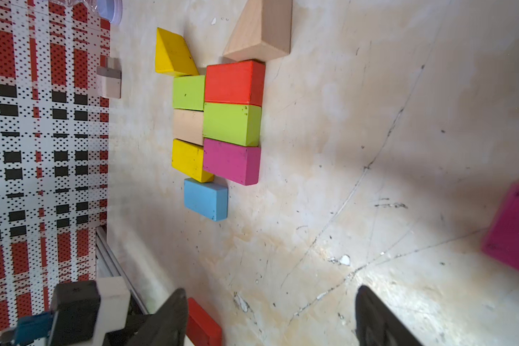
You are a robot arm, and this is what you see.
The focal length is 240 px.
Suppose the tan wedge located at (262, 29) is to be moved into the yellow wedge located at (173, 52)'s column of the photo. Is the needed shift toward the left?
yes
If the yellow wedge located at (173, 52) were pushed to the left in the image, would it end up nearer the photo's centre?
no
